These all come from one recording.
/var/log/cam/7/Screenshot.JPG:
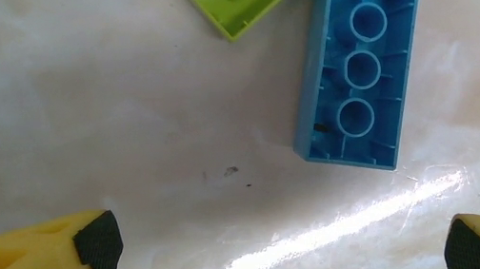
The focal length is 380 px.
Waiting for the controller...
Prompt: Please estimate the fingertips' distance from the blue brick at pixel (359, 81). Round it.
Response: Roughly 6 cm.

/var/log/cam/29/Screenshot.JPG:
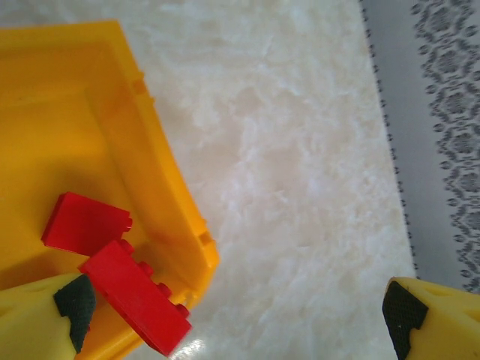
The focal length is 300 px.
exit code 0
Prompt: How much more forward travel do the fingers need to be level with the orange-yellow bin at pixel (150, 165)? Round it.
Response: Still 8 cm.

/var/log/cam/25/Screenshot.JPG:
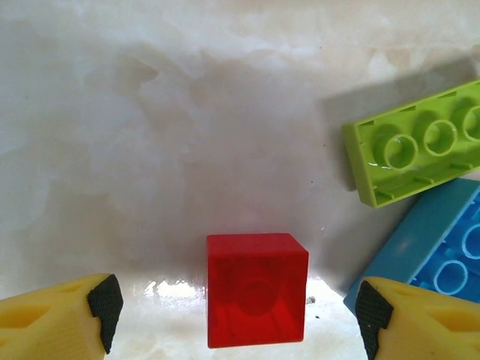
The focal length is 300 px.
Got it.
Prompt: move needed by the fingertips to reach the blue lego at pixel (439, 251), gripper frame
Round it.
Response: The move is 7 cm to the right, 0 cm up and 1 cm forward.

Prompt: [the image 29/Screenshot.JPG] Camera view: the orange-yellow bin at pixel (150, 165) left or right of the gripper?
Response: The orange-yellow bin at pixel (150, 165)? left.

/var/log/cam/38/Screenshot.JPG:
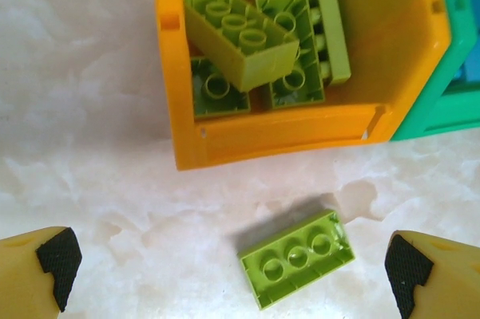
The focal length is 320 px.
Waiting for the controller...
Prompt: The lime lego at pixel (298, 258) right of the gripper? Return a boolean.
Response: true

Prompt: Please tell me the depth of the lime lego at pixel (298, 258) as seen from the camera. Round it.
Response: I'd say 18 cm.

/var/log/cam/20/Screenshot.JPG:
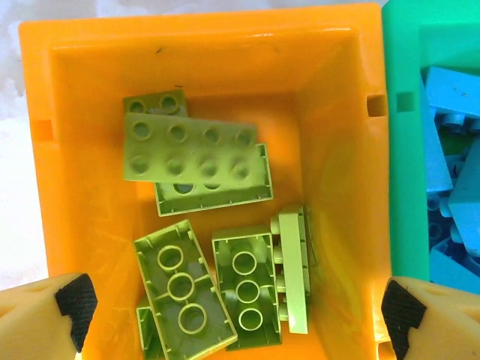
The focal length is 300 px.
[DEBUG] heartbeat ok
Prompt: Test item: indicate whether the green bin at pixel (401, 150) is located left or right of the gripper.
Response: Going by the photo, right.

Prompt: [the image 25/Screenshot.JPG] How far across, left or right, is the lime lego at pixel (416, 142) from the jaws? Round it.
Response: 7 cm to the right, more or less.

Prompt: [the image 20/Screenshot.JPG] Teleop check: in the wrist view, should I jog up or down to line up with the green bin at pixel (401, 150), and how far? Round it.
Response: Around 4 cm up, I think.

